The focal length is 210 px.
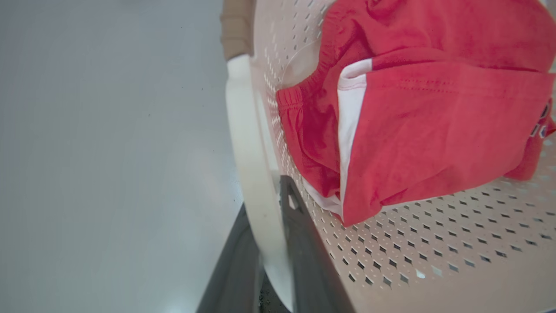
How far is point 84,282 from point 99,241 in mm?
85

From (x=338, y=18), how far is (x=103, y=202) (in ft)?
1.733

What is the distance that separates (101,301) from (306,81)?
0.544 meters

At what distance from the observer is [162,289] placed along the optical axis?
37.0cm

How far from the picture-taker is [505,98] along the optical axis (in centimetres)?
12.3

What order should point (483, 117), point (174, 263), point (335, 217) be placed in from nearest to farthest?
1. point (483, 117)
2. point (335, 217)
3. point (174, 263)

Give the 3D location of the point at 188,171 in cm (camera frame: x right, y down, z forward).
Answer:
(-17.7, 4.2, 42.8)

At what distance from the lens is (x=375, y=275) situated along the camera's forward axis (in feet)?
0.531

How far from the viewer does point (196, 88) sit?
1.340ft

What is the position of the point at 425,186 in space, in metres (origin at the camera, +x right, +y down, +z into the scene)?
(0.114, 0.027, 0.158)

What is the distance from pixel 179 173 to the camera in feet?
1.404

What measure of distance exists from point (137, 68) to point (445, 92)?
18.69 inches

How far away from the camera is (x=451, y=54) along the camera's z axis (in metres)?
0.135

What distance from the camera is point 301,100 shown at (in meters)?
0.166

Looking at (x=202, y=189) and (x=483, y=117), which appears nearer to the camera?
(x=483, y=117)

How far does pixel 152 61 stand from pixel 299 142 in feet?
1.235

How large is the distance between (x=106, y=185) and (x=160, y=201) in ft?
0.389

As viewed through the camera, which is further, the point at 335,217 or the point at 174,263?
the point at 174,263

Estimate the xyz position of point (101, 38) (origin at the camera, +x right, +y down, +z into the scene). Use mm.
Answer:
(-331, -213, 387)

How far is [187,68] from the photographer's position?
40.2 centimetres

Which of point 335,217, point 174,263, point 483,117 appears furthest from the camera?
point 174,263

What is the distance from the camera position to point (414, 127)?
0.442 ft

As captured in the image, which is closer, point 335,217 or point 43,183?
point 335,217
